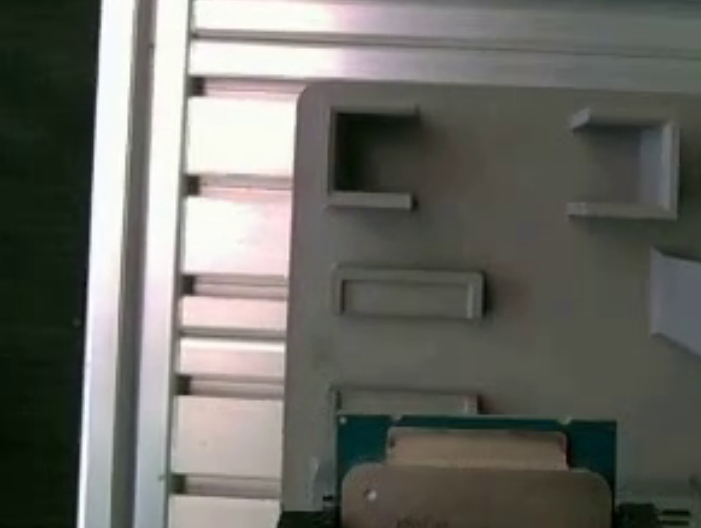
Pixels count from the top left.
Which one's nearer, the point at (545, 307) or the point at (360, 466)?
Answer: point at (360, 466)
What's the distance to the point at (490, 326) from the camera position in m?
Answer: 0.375
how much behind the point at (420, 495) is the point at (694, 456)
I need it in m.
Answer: 0.221
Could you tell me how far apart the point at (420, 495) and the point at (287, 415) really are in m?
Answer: 0.234
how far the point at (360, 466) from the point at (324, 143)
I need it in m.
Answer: 0.197
